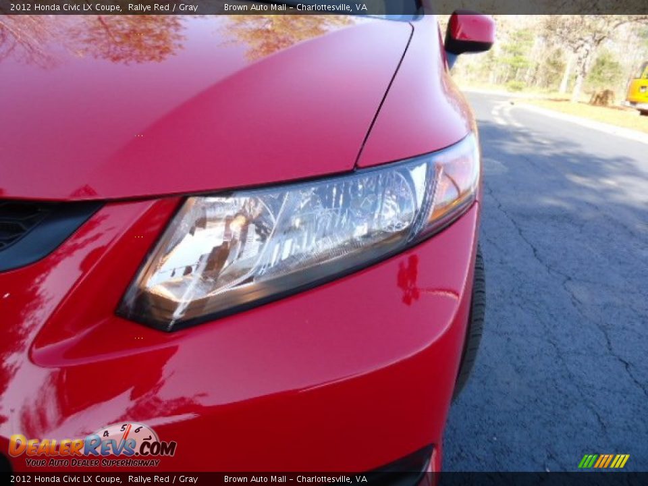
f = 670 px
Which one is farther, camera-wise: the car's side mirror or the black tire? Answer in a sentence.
I'd go with the car's side mirror.
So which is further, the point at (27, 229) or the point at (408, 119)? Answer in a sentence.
The point at (408, 119) sits farther back.
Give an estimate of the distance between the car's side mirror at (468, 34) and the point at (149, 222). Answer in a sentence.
I'd say 5.8 feet.
